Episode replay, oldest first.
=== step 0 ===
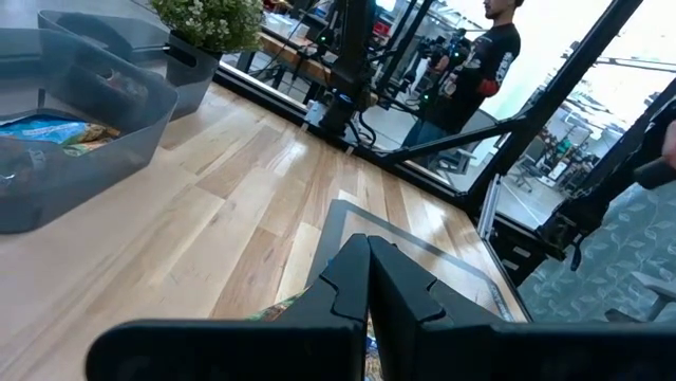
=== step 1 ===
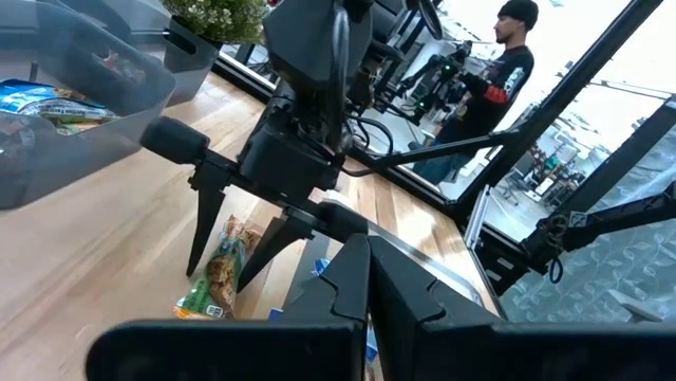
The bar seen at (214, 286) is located 7.7 inches from the end effector's fingertips.
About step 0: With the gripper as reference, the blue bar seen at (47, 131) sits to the left.
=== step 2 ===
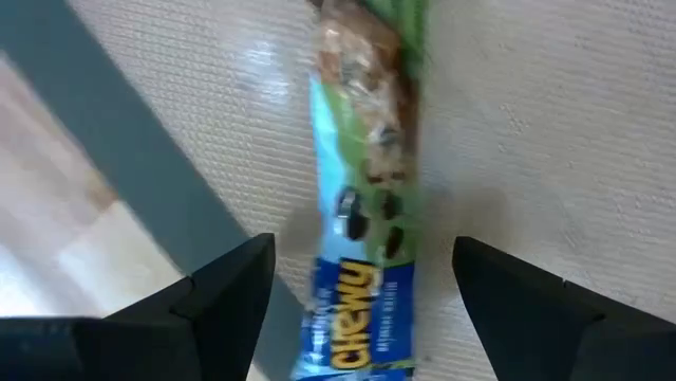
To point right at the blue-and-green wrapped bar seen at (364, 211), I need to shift 0.1 inches left and 0.6 inches up.
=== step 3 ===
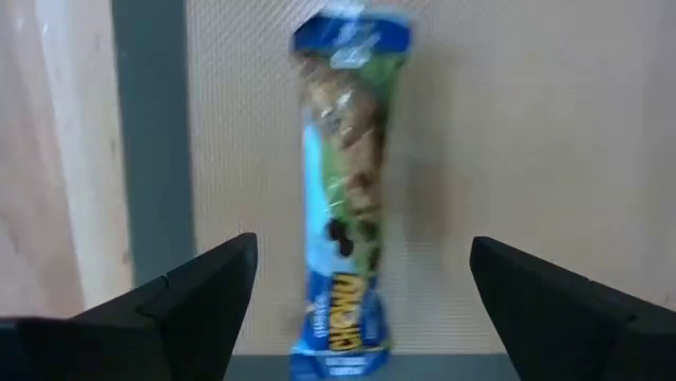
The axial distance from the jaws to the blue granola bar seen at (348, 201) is 0.9 inches.
